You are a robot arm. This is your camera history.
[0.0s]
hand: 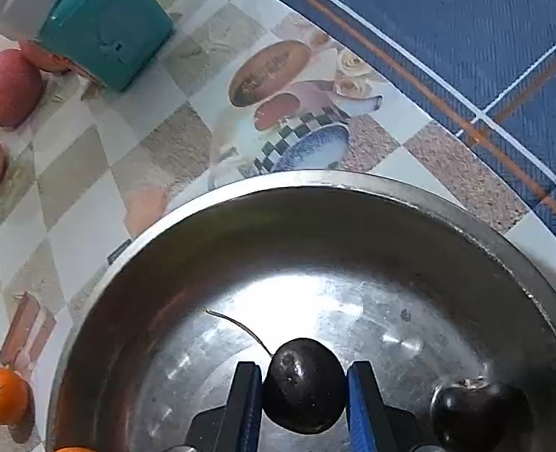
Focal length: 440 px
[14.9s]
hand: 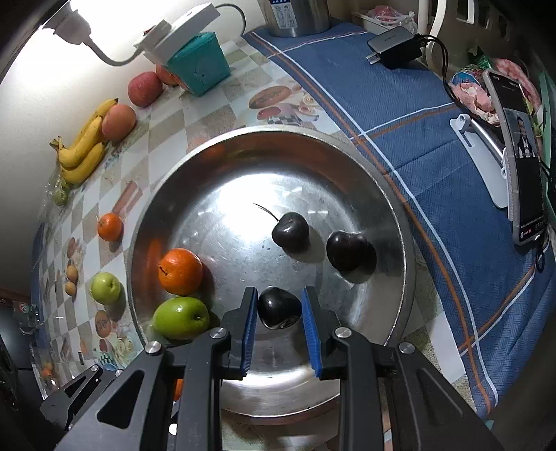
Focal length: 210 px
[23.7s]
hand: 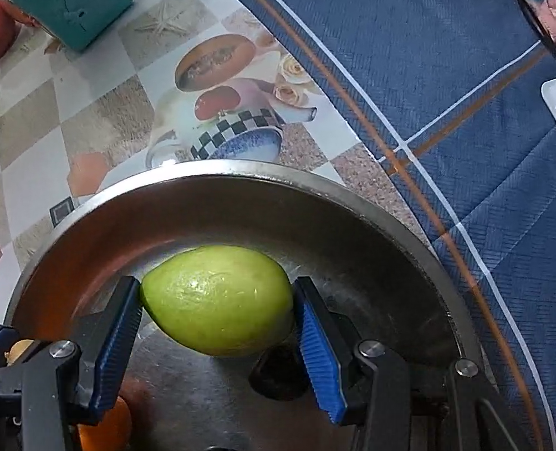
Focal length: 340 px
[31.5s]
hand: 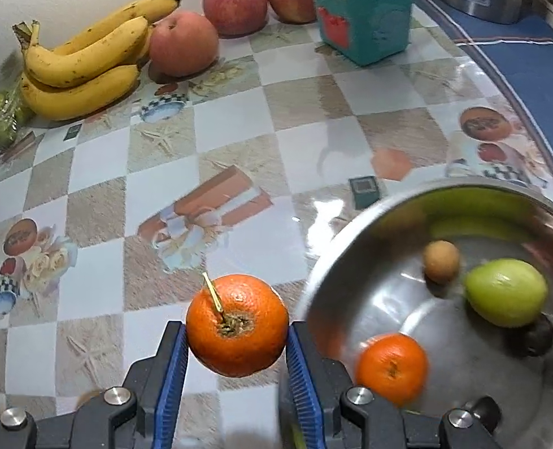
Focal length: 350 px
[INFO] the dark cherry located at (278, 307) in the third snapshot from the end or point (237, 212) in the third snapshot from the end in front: The dark cherry located at (278, 307) in the third snapshot from the end.
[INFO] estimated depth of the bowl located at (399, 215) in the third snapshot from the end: 120 millimeters.
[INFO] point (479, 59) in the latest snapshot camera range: 292 millimeters.
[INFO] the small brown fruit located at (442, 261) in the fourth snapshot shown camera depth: 189 millimeters.
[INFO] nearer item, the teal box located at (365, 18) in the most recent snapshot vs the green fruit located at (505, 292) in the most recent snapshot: The green fruit.
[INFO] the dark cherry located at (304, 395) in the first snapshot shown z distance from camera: 111 millimeters.
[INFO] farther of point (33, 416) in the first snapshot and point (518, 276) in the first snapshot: Point (33, 416) in the first snapshot.
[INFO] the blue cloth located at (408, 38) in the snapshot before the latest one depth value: 178 millimeters.
